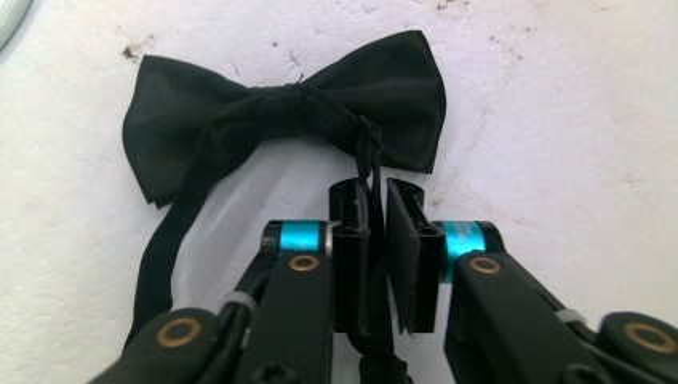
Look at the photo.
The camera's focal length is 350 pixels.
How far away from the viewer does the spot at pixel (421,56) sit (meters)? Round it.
approx. 0.11 m
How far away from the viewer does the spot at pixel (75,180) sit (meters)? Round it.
approx. 0.12 m
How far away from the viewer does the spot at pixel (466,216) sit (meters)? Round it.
approx. 0.12 m
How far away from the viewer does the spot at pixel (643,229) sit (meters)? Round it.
approx. 0.11 m
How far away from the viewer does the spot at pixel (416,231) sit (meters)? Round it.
approx. 0.08 m
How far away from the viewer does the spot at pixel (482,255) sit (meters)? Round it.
approx. 0.07 m
